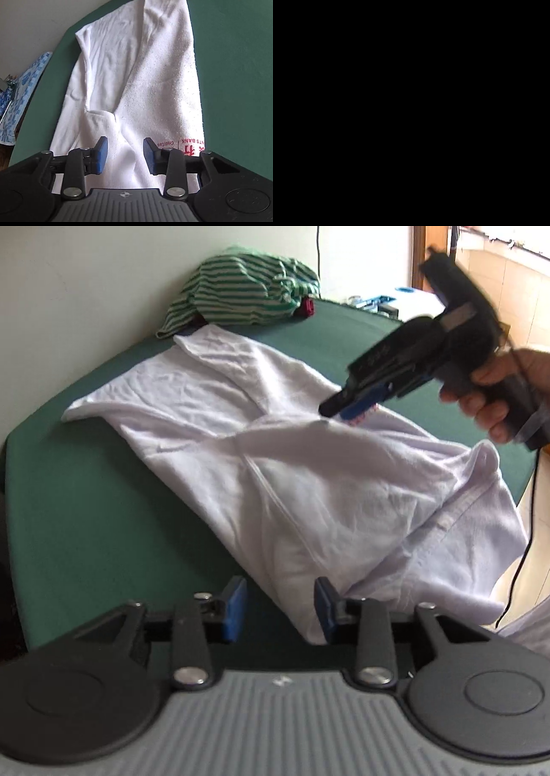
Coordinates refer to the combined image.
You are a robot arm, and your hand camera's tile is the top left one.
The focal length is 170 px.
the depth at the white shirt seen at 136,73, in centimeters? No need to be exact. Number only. 24
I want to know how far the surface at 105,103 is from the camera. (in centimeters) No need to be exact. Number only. 26
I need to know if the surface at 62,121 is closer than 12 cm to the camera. No
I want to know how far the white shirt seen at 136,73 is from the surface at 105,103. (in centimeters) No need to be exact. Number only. 6
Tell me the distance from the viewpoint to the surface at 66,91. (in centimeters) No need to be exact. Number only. 36
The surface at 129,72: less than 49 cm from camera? Yes
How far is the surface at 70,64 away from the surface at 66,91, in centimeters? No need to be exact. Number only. 11
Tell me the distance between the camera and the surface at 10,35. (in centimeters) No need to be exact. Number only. 68
